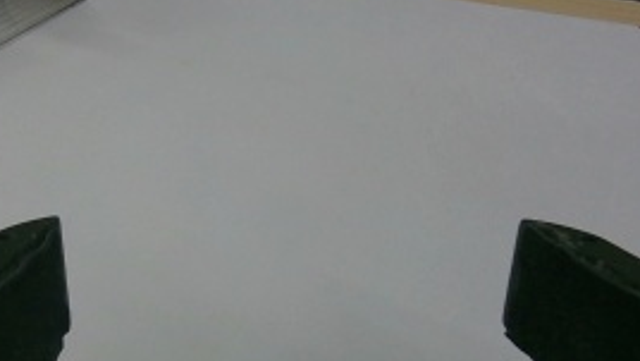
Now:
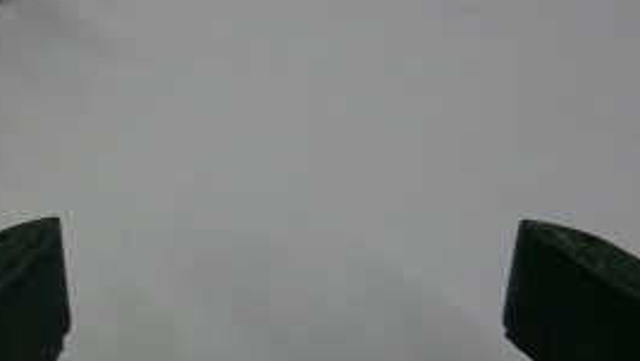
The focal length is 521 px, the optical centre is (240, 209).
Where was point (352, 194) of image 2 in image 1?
[158, 303]
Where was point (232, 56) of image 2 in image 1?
[50, 170]
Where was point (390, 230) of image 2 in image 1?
[193, 336]
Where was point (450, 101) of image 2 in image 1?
[256, 182]
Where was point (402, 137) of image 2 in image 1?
[209, 230]
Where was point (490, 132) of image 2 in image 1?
[292, 208]
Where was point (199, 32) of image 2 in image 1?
[19, 149]
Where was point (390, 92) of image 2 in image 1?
[200, 182]
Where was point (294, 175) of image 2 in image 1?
[104, 293]
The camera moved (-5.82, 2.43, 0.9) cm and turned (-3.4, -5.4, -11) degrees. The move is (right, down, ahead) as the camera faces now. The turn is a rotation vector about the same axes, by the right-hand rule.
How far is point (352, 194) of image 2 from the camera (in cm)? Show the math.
Match in image 1: (158, 303)
Lens distortion: small
Corrected for the turn = (158, 303) rotated by (3.4, 5.4, 11) degrees = (195, 258)
Disparity in x = 195 - 352 = -157 px
Pixels from centre = 195 - 240 = -45 px
Depth = (focal length × move right - pixels from centre × move ahead) / disparity = (521 × (-5.82) - (-45) × 0.9) / (-157) = (-3032.22 - (-40.5)) / (-157) = -2991.72 / (-157) = 19.1 cm
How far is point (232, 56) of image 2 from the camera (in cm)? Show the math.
Match in image 1: (50, 170)
Lens distortion: small
Corrected for the turn = (50, 170) rotated by (3.4, 5.4, 11) degrees = (116, 110)
Disparity in x = 116 - 232 = -116 px
Pixels from centre = 116 - 240 = -124 px
Depth = (focal length × move right - pixels from centre × move ahead) / disparity = (521 × (-5.82) - (-124) × 0.9) / (-116) = (-3032.22 - (-111.6)) / (-116) = -2920.62 / (-116) = 25.2 cm
